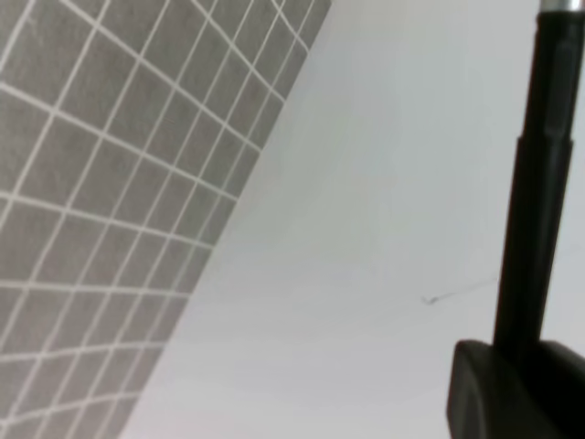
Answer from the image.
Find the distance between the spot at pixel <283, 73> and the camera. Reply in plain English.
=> Roughly 470 millimeters from the viewpoint.
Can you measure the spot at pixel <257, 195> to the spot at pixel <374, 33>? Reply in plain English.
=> About 165 millimeters apart.
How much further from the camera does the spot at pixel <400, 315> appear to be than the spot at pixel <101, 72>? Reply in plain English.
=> About 133 millimeters further away.
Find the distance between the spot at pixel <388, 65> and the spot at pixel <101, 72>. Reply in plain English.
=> About 245 millimeters.
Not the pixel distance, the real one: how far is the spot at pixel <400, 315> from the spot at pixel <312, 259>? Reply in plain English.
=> Approximately 84 millimeters.
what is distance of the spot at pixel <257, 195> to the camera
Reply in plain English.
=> Approximately 483 millimeters.
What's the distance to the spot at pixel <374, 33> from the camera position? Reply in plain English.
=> Roughly 459 millimeters from the viewpoint.
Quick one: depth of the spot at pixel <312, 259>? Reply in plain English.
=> About 456 millimeters.
